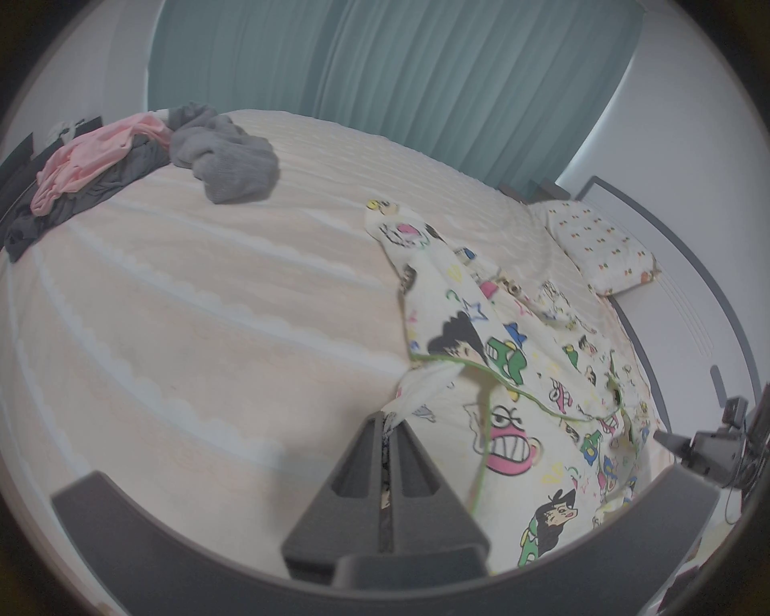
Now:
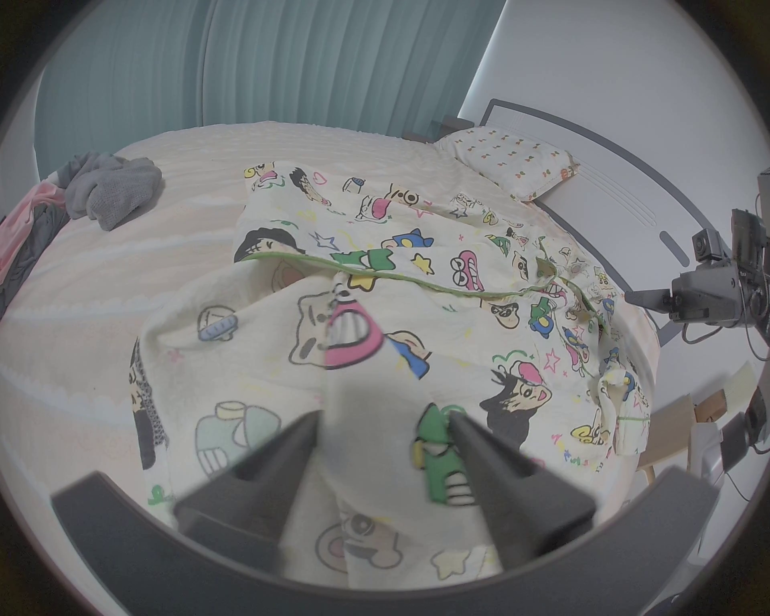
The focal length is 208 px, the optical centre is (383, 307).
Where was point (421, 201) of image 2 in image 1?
[522, 295]
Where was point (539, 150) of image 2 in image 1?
[627, 245]
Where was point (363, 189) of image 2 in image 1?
[473, 264]
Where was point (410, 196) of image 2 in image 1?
[514, 287]
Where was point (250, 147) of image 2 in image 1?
[365, 163]
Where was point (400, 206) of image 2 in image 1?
[505, 296]
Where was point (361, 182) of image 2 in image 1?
[472, 255]
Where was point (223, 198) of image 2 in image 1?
[340, 222]
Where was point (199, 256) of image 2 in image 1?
[314, 287]
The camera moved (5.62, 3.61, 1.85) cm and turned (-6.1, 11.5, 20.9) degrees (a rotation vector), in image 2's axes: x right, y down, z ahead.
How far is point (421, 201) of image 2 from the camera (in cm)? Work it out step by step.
Same point in image 1: (522, 295)
Lens distortion: too large to triangulate
Estimated depth ≈ 22.6 cm
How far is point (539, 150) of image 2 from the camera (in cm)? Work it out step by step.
Same point in image 1: (627, 245)
Lens distortion: too large to triangulate
Estimated depth ≈ 63.1 cm
